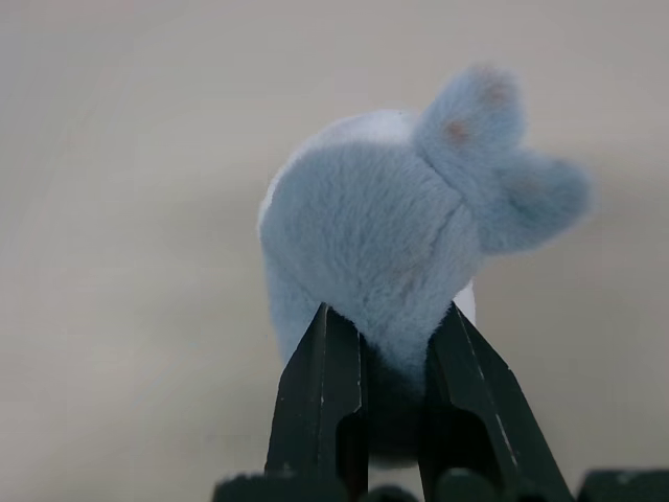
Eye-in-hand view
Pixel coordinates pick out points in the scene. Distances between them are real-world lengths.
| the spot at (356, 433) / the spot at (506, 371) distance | 25 millimetres. |
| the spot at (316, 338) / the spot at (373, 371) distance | 12 millimetres. |
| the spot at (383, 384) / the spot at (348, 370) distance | 11 millimetres. |
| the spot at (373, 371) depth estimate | 70 millimetres. |
